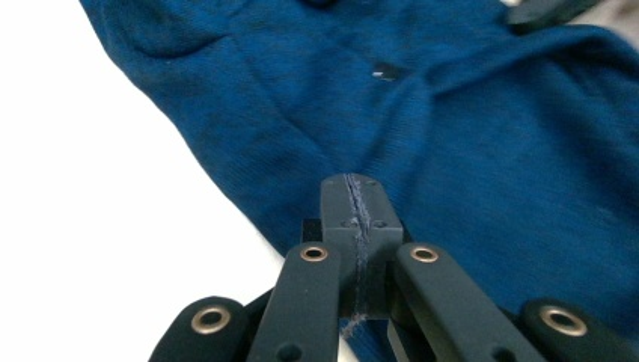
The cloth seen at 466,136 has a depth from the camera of 17.6 cm.
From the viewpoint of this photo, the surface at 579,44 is 18.1 cm away.
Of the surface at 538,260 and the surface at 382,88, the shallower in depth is the surface at 538,260.
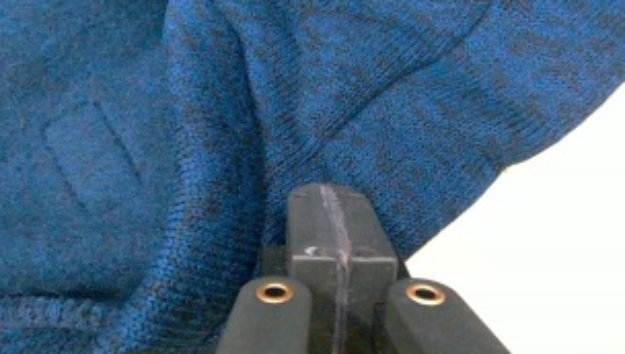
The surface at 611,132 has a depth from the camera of 11.5 cm.
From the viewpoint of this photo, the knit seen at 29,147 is 12.6 cm away.
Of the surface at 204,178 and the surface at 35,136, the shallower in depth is the surface at 204,178.
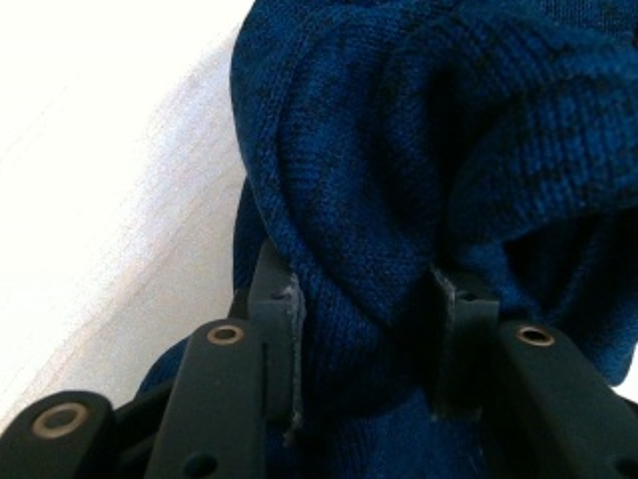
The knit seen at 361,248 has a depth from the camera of 8.5 cm.
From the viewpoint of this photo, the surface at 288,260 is 8.9 cm away.
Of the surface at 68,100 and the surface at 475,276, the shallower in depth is the surface at 475,276.
